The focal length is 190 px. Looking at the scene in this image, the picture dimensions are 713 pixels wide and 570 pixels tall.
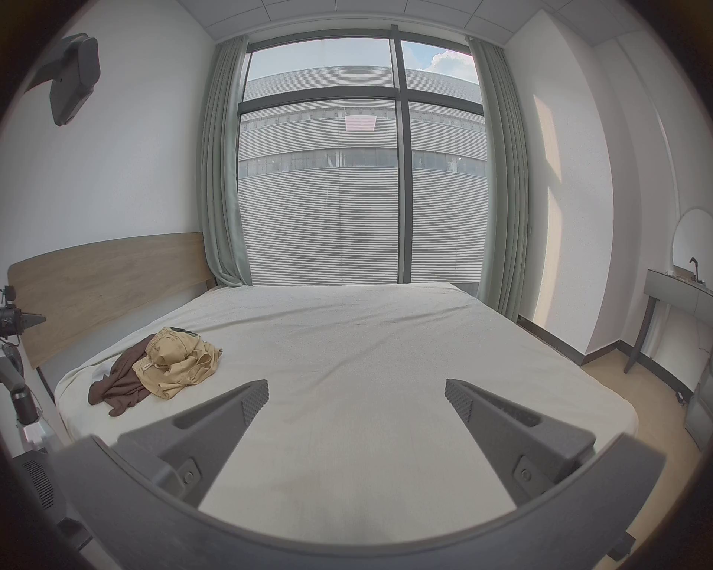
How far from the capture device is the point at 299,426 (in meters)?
0.349

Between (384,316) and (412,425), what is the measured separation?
0.578 m

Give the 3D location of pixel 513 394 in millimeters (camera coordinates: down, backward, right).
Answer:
(281, -365, 406)

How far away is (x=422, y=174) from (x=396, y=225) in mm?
457

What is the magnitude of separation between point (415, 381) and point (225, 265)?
1.554 meters

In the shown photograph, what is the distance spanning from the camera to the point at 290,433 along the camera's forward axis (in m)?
0.330

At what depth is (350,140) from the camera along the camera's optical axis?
133.9 cm

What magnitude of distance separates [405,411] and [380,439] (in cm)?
9.4

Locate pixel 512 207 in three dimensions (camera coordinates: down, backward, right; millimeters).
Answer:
(-636, -1224, 1268)

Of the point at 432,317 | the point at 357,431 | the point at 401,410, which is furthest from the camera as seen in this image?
the point at 432,317

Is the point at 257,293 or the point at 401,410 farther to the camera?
the point at 257,293

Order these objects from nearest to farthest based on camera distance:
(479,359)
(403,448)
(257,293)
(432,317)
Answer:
1. (403,448)
2. (479,359)
3. (432,317)
4. (257,293)

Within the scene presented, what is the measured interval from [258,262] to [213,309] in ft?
2.177

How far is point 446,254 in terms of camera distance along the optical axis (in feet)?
4.849

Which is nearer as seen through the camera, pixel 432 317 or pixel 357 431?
pixel 357 431

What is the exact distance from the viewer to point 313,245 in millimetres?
1535

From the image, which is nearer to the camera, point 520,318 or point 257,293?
point 257,293

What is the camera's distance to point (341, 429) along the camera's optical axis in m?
0.346

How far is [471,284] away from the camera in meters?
1.533

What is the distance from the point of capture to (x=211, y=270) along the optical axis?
51.74 inches

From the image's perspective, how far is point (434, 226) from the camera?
1426mm

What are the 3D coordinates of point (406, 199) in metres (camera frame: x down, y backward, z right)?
(-0.653, -1.353, 0.381)

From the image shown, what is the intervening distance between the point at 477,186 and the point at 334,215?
4.060 feet
